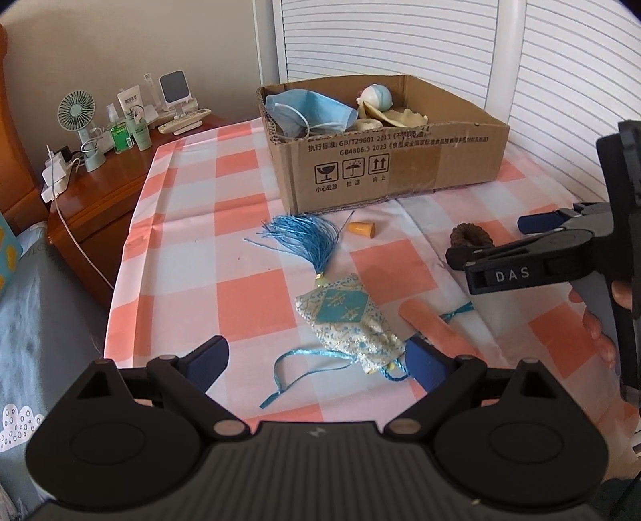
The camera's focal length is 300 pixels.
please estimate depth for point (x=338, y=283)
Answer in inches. about 8.1 inches
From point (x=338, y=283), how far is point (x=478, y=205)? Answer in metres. about 0.190 metres
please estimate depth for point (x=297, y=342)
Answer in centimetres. about 19.4 centimetres
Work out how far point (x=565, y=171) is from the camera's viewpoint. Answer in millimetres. about 362 millimetres
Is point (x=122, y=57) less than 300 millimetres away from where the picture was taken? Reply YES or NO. NO
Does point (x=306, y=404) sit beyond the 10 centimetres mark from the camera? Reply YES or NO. YES
